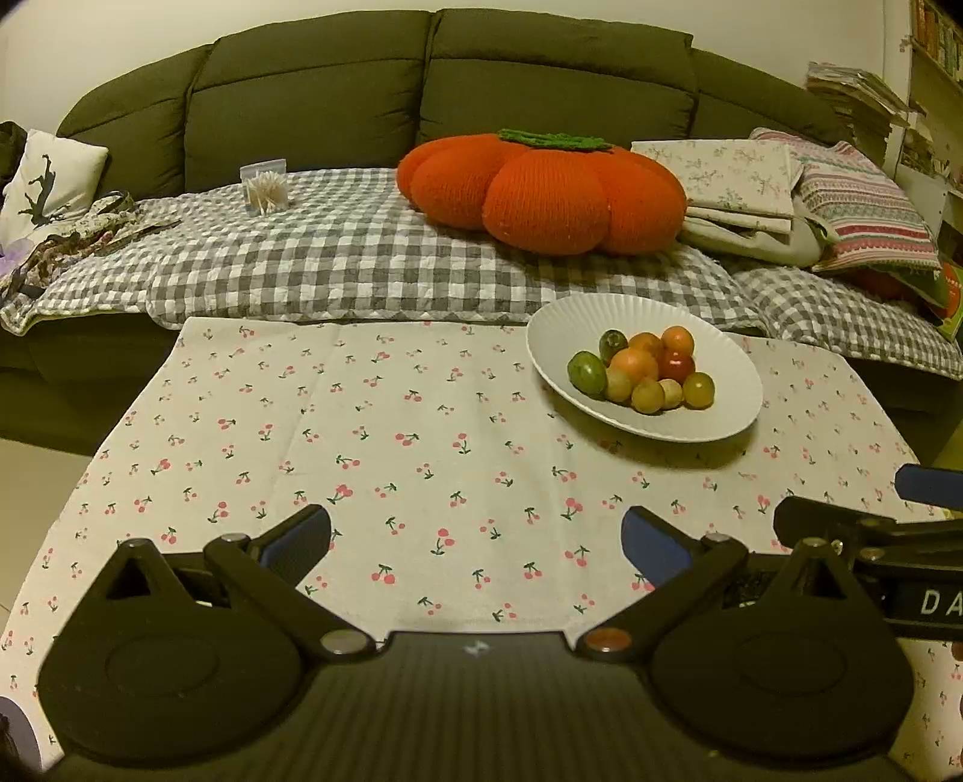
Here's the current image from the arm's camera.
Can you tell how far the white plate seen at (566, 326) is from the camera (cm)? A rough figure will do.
The white plate seen at (566, 326) sits about 41 cm away.
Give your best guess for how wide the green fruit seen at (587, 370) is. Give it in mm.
33 mm wide.
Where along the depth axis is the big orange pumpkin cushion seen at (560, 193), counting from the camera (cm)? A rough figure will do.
40 cm, roughly.
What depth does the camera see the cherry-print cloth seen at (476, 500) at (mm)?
It's roughly 283 mm from the lens.
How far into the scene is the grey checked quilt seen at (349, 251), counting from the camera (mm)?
About 445 mm.
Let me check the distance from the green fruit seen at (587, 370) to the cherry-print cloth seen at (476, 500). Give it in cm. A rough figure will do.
I get 13 cm.
